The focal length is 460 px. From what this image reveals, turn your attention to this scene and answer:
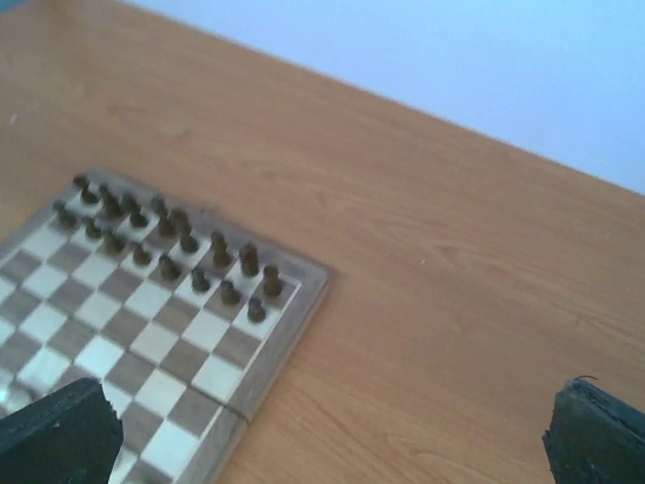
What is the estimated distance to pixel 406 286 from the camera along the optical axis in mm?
443

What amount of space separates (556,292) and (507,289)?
0.155 feet

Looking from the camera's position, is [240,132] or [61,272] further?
[240,132]

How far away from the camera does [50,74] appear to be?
61.7 centimetres

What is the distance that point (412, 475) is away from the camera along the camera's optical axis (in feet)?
1.140

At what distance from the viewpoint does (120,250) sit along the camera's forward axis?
425 millimetres

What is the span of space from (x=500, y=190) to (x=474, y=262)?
0.109 meters

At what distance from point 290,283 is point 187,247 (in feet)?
0.328

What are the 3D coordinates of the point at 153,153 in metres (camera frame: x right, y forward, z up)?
(-0.196, 0.535, 0.103)

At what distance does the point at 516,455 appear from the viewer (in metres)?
0.358

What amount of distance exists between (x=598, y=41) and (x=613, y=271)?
22.6 centimetres

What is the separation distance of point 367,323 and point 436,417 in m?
0.097

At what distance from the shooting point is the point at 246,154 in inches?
21.22

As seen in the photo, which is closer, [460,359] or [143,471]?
[143,471]

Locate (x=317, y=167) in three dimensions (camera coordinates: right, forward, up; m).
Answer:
(-0.006, 0.531, 0.085)

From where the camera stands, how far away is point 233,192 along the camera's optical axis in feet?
1.658

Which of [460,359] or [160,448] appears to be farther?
[460,359]

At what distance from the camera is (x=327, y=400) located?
378 mm

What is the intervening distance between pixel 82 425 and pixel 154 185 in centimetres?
45.9

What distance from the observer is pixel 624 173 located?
0.517 meters

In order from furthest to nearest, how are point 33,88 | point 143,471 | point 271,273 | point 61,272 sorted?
point 33,88
point 61,272
point 271,273
point 143,471

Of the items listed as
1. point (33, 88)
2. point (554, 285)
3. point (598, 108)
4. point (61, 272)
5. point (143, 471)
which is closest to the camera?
point (143, 471)

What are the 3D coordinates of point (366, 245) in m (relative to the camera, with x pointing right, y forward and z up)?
(0.045, 0.470, -0.003)
